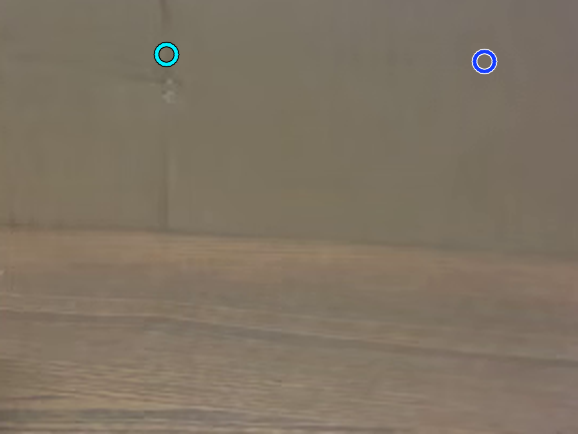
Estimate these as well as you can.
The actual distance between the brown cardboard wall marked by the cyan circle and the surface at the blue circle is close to 24.4 cm.
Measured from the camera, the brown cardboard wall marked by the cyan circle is 57.0 cm away.
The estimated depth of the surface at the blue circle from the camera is 57.7 cm.
